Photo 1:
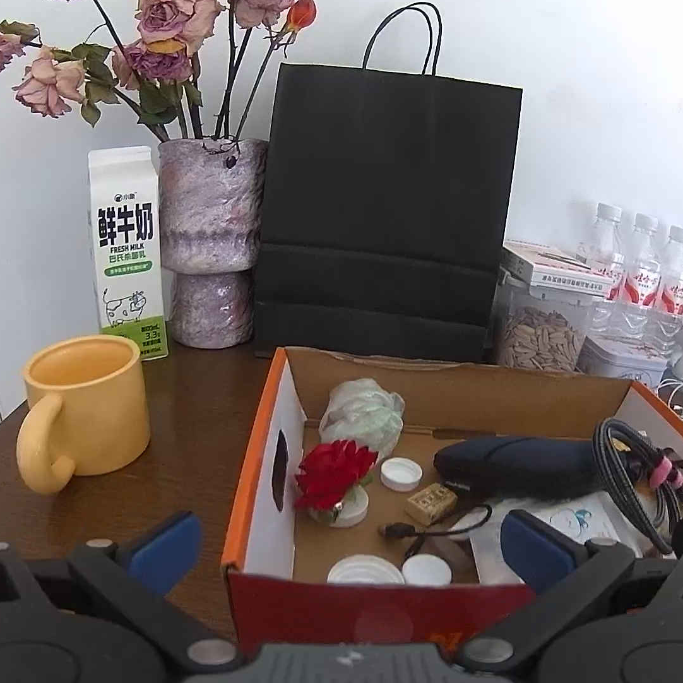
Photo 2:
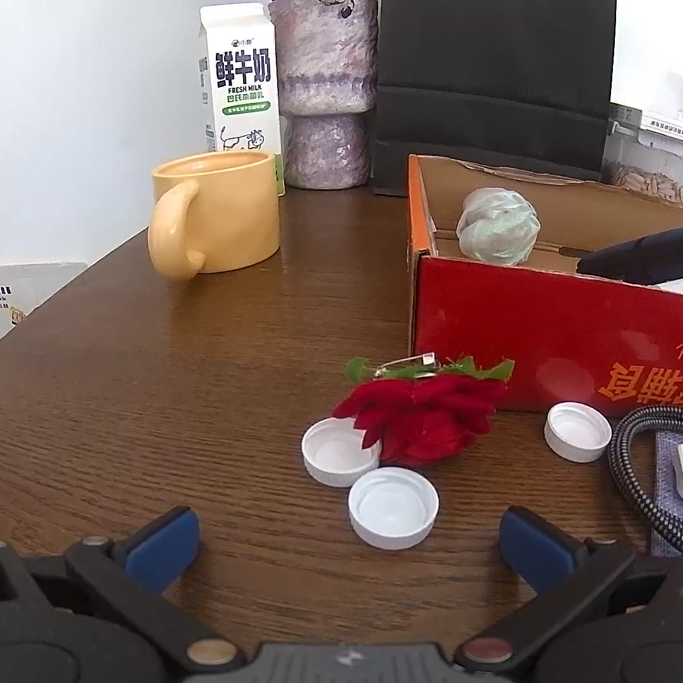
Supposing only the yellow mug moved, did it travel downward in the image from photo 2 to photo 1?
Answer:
yes
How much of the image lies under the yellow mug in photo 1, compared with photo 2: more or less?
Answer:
less
